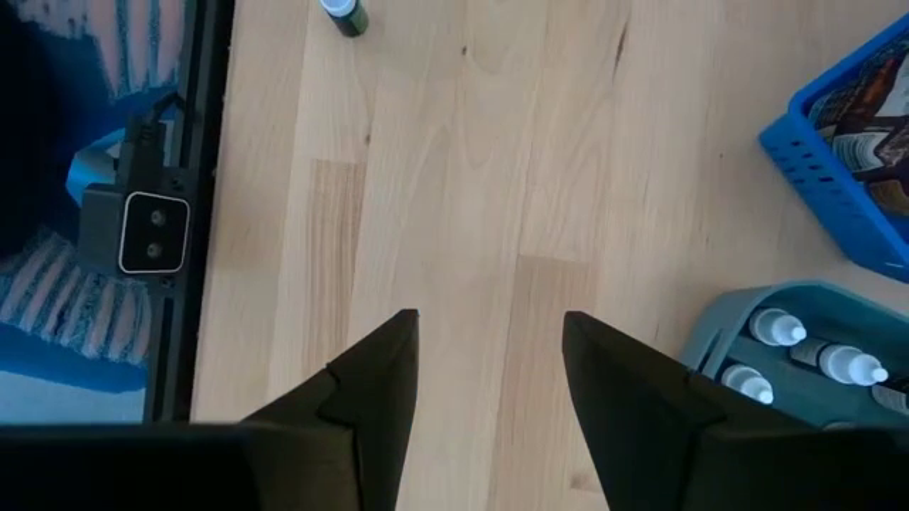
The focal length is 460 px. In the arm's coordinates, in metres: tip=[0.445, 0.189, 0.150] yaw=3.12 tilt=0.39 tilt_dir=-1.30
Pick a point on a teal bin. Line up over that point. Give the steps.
Teal bin: pixel (844, 318)
Where the gripper would land: (503, 288)
Error right in the image ≈ 0.161 m
Error up in the image ≈ -0.011 m
Image right, in the arm's axes = (cos(yaw), sin(yaw)) = (cos(3.12), sin(3.12)) = (-1.000, 0.022)
Image up, in the arm's axes = (-sin(yaw), cos(yaw)) = (-0.022, -1.000)
Move = error right × image right + error up × image up = 0.161 × (-1.000, 0.022) + (-0.011) × (-0.022, -1.000) = (-0.161, 0.015) m
New position = tip + move = (0.445, 0.189) + (-0.161, 0.015) = (0.284, 0.204) m
Length of the move = √((-0.161)² + 0.015²) = 0.162 m
Lined up before moving (within 0.02 m)? 0.162 ≥ 0.02, so no
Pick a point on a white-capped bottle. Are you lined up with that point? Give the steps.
White-capped bottle: pixel (777, 328)
Where the gripper would land: (503, 288)
Error right in the image ≈ 0.127 m
Error up in the image ≈ -0.015 m
Image right, in the arm's axes = (cos(yaw), sin(yaw)) = (cos(3.12), sin(3.12)) = (-1.000, 0.022)
Image up, in the arm's axes = (-sin(yaw), cos(yaw)) = (-0.022, -1.000)
Move = error right × image right + error up × image up = 0.127 × (-1.000, 0.022) + (-0.015) × (-0.022, -1.000) = (-0.127, 0.018) m
New position = tip + move = (0.445, 0.189) + (-0.127, 0.018) = (0.318, 0.207) m
Length of the move = √((-0.127)² + 0.018²) = 0.128 m
Lined up (within 0.02 m)? 0.128 ≥ 0.02, so no
